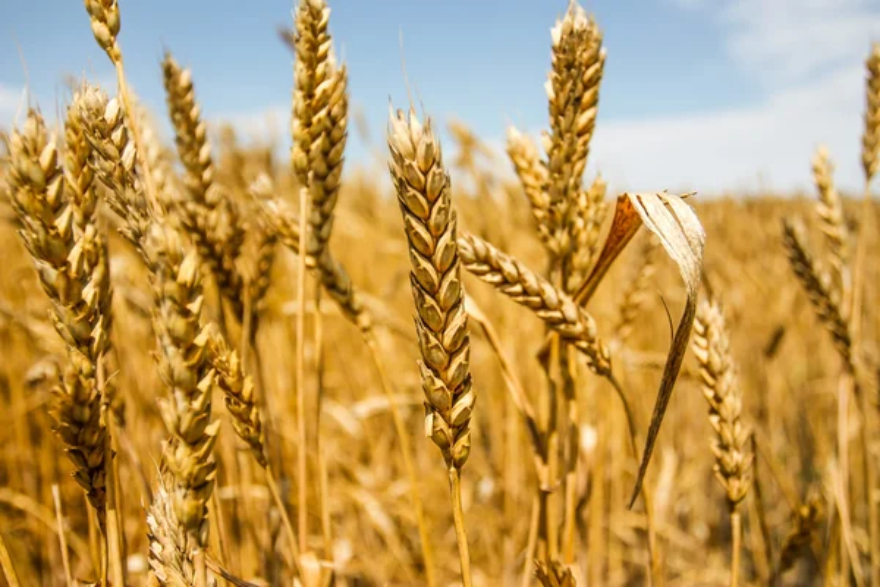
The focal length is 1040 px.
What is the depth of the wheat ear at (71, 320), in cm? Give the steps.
Endpoints: (21, 123), (103, 527)
Real size ≈ 10.8 cm
Size in pixels = √((103 - 21)² + (527 - 123)²) = 412 px
Distance = focal length × real size / size in pixels = 1040 × 10.8 / 412 = 27.3 cm
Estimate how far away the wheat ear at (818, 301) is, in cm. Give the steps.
Endpoints: (781, 222), (852, 354)
Real size ≈ 6.0 cm
Size in pixels = √((852 - 781)² + (354 - 222)²) = 150 px
Distance = focal length × real size / size in pixels = 1040 × 6.0 / 150 = 41.6 cm
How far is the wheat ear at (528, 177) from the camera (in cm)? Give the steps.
Endpoints: (507, 130), (549, 239)
Real size ≈ 4.0 cm
Size in pixels = √((549 - 507)² + (239 - 130)²) = 117 px
Distance = focal length × real size / size in pixels = 1040 × 4.0 / 117 = 35.6 cm
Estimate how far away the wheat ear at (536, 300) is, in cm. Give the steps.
Endpoints: (458, 236), (610, 356)
Real size ≈ 5.6 cm
Size in pixels = √((610 - 458)² + (356 - 236)²) = 194 px
Distance = focal length × real size / size in pixels = 1040 × 5.6 / 194 = 30.0 cm
